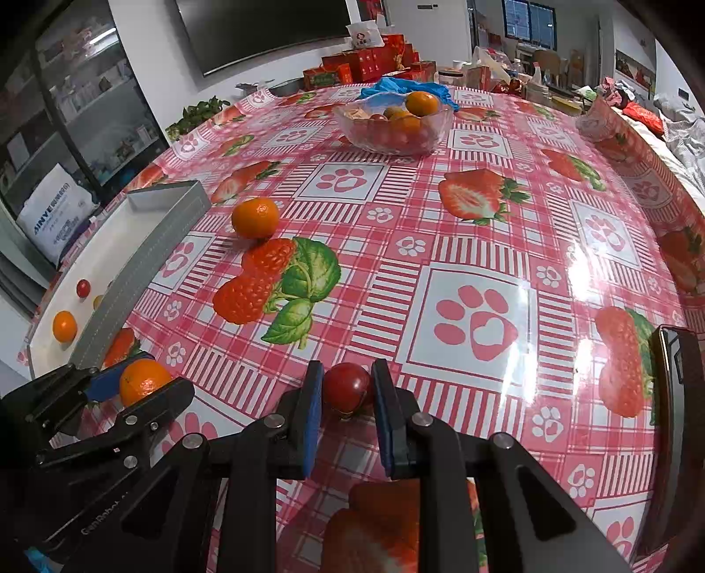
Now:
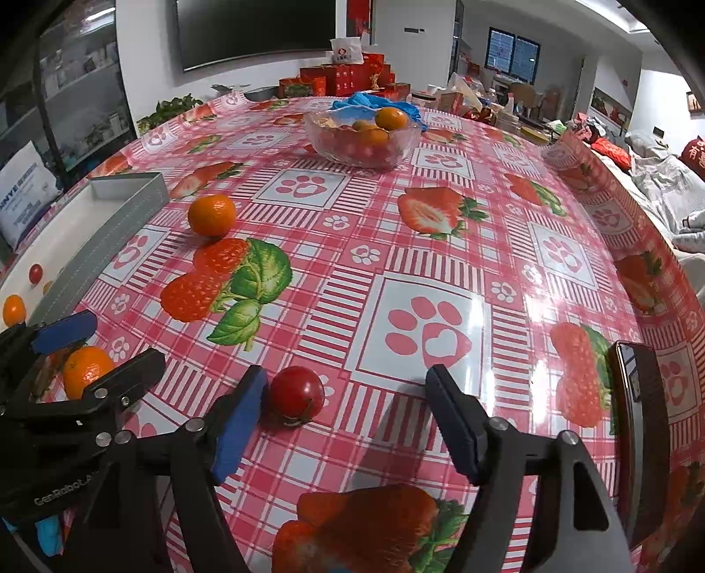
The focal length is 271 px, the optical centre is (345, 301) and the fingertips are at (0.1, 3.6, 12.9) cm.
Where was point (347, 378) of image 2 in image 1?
[398, 371]
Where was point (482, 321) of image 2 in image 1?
[528, 308]
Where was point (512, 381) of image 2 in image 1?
[557, 369]
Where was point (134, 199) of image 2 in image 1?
[175, 209]
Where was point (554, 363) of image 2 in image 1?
[599, 350]
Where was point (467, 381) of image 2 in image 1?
[514, 370]
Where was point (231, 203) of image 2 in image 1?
[273, 204]
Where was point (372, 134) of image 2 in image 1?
[405, 122]
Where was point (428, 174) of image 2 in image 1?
[466, 156]
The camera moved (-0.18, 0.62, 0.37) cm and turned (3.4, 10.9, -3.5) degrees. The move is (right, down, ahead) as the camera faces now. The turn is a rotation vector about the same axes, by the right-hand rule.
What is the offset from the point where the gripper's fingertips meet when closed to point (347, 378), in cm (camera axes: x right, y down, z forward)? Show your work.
In image 1: (398, 371)
Lens distortion: small
Without the rotation = (398, 371) rotated by (-3.4, -10.9, 3.5) degrees = (341, 389)
Shift in y = 389 − 378 = 11 px
Pixels from centre = 389 − 301 = 88 px
Depth = (focal length × move down − pixels from centre × move ahead) ÷ shift = (271 × 0.62 − 88 × 0.37) ÷ 11 = (168.02 − 32.56) ÷ 11 = 135.46 ÷ 11 = 12.3 cm
Right of the camera = (x − centre x) × depth ÷ focal length = (347 − 345) × 12.3 ÷ 271 = 0.1 cm
Down from the camera = (y − centre y) × depth ÷ focal length = (378 − 301) × 12.3 ÷ 271 = 3.5 cm
Offset = (right, down, depth) − fingertips = (0.1, 3.5, 12.3) − (0.1, 3.6, 12.9) = (0.0, -0.1, -0.6) cm
Between the fingers? yes
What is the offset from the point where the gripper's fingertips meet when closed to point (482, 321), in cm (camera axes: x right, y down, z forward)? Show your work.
In image 1: (528, 308)
Lens distortion: too large to triangulate
Depth ≈ 14.5 cm
Right of the camera ≈ 8.1 cm
Down from the camera ≈ 1.2 cm
Offset = (right, down, depth) − fingertips = (8.1, 1.2, 14.5) − (0.1, 3.6, 12.9) = (8.0, -2.4, 1.6) cm
Between the fingers? no
